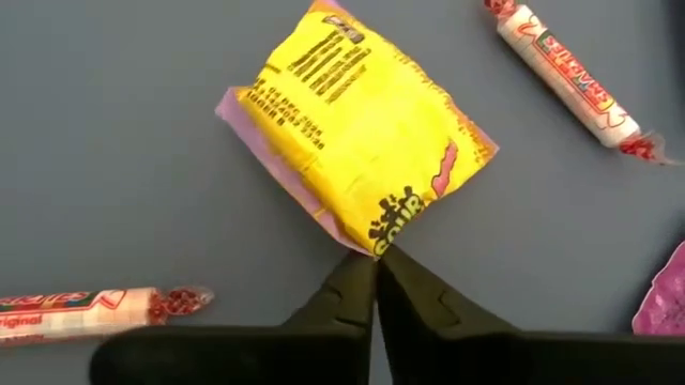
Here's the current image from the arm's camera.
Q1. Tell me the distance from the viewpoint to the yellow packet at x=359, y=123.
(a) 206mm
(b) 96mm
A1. b

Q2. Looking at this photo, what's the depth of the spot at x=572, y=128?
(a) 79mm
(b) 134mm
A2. b

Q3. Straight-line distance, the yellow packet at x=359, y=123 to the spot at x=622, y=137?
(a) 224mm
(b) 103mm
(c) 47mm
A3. b

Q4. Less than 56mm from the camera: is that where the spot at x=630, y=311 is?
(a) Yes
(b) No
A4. b

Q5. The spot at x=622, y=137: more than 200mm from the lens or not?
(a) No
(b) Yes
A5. a

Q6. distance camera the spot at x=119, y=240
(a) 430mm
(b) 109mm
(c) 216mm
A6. b

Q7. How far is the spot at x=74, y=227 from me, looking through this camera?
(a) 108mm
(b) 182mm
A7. a

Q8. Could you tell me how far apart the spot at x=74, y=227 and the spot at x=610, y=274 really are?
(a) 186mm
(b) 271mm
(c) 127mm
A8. a

